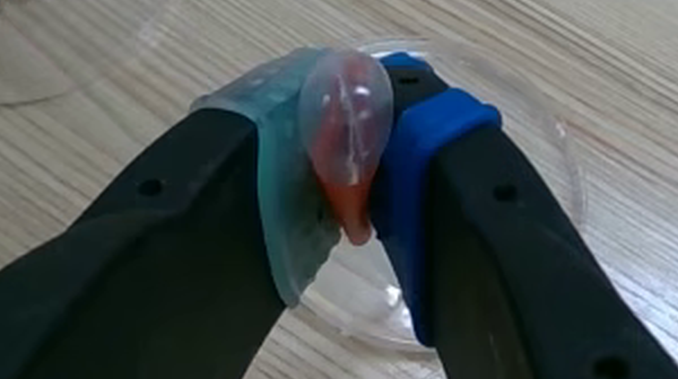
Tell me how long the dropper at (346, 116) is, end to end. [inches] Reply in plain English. The actual length of the dropper at (346, 116) is close to 1 in.
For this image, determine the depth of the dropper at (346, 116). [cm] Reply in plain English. From where the picture was taken, the dropper at (346, 116) is about 11 cm away.
